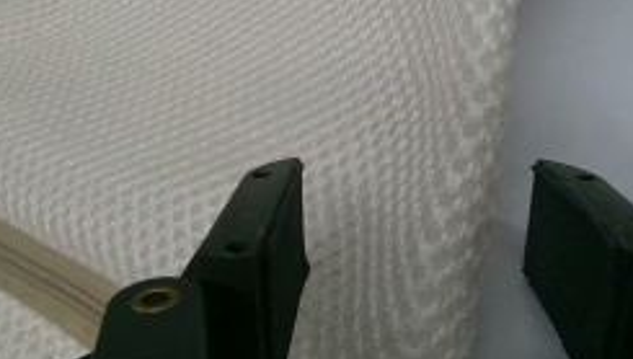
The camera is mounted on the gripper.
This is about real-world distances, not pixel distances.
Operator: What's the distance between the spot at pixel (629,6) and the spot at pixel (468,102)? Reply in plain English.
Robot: Straight line: 6.1 cm.
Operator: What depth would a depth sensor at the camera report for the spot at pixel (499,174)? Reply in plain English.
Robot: It's roughly 10.3 cm from the lens.
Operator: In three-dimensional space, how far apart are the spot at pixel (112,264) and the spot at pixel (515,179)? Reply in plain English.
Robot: It comes to 8.5 cm.
